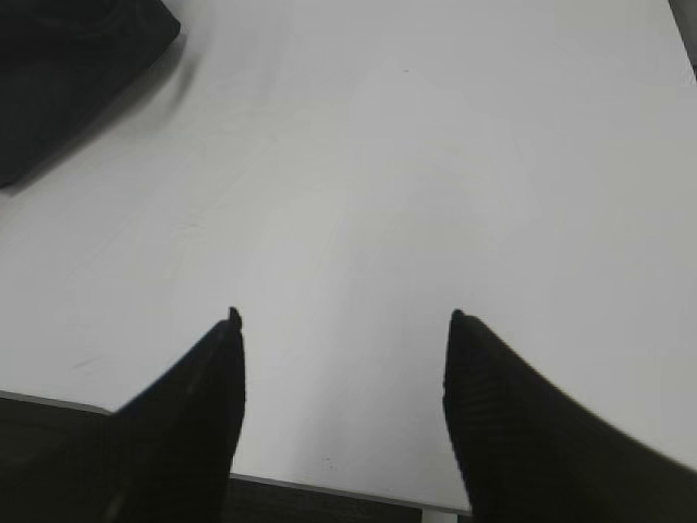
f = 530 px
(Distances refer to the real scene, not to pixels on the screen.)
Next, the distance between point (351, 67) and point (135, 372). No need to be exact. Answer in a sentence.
The distance is about 34 cm.
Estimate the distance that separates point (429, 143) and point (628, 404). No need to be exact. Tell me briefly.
Roughly 25 cm in a straight line.
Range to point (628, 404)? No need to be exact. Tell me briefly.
Around 34 cm.
